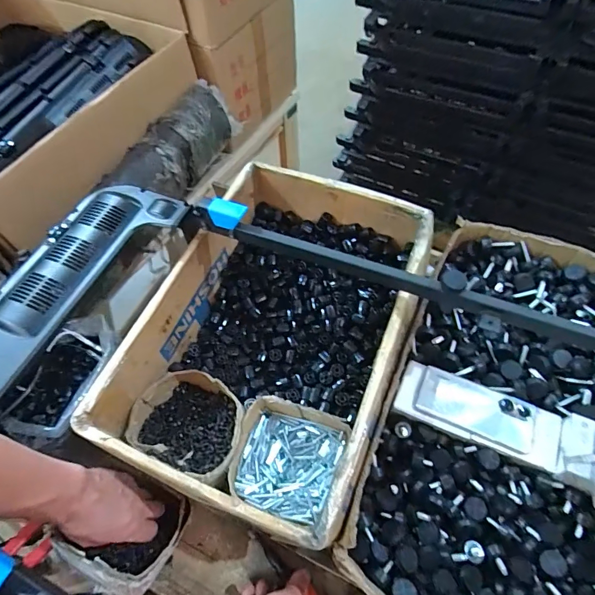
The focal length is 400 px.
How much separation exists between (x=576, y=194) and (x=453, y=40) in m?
0.65

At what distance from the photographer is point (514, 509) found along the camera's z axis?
0.54 metres

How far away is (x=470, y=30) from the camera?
1.01 m

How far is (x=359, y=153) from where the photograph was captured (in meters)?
1.57

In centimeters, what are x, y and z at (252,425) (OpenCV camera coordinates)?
(-6.8, 19.5, 61.6)

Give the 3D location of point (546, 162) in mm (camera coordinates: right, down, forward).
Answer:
(776, -421, 1263)

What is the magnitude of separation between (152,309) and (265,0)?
74.3cm

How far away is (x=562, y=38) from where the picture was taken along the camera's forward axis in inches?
36.99

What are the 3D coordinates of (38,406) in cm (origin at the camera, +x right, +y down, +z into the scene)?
(-35.8, 15.1, 55.8)

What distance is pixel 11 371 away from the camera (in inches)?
20.02

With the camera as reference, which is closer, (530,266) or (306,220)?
(530,266)

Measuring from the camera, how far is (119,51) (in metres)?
0.78

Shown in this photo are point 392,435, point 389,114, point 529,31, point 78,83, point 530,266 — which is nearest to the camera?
point 392,435

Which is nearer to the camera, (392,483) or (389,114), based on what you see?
(392,483)

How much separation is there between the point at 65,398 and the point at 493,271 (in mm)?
706

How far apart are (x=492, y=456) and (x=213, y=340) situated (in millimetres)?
477

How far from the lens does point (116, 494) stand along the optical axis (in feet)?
1.70

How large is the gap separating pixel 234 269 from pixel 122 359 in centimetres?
28.4

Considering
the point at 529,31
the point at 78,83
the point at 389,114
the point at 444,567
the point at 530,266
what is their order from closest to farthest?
the point at 444,567
the point at 530,266
the point at 78,83
the point at 529,31
the point at 389,114

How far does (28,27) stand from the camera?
3.305 feet

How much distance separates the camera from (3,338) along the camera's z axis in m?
0.52

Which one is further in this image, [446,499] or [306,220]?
[306,220]

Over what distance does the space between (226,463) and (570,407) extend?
0.51 m
